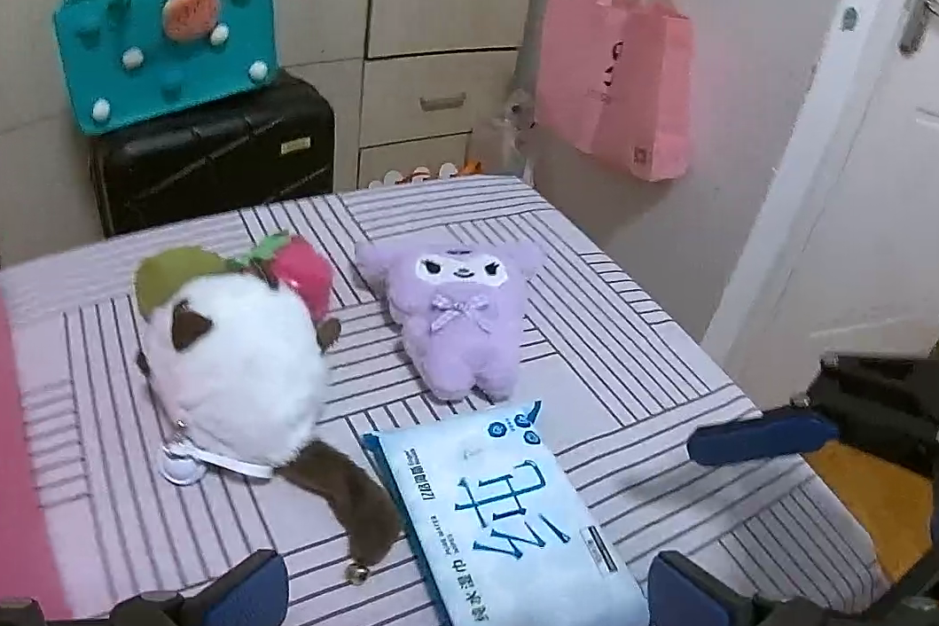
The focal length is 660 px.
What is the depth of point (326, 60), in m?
0.992
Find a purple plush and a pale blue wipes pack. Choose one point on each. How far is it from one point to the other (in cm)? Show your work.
Purple plush: at (456, 310), depth ≈ 31.6 cm
Pale blue wipes pack: at (508, 541), depth ≈ 25.0 cm
Offset in the image plane ≈ 10.0 cm
Depth offset = 31.6 − 25.0 = 6.6 cm
Straight-line distance = √(offset in the image plane² + depth offset²) = √(10.0² + 6.6²) = 12.0 cm
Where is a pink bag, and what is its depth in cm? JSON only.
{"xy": [616, 89], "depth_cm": 89.8}
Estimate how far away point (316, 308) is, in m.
0.326
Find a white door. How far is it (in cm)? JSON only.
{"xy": [926, 152], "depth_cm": 83.6}
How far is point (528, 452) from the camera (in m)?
0.274
